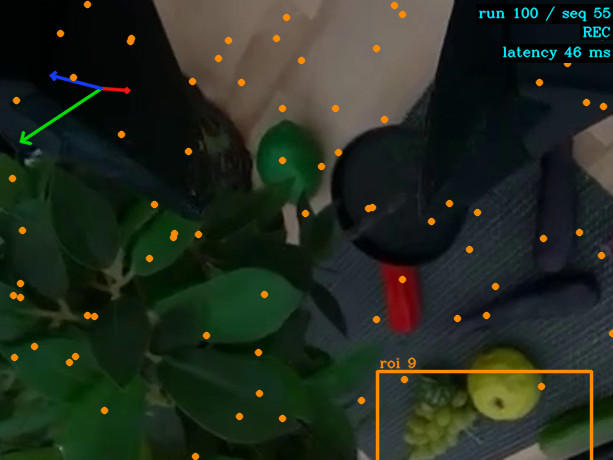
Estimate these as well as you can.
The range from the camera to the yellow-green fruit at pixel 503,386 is 519 mm.
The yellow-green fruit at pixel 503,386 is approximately 76 mm in width.
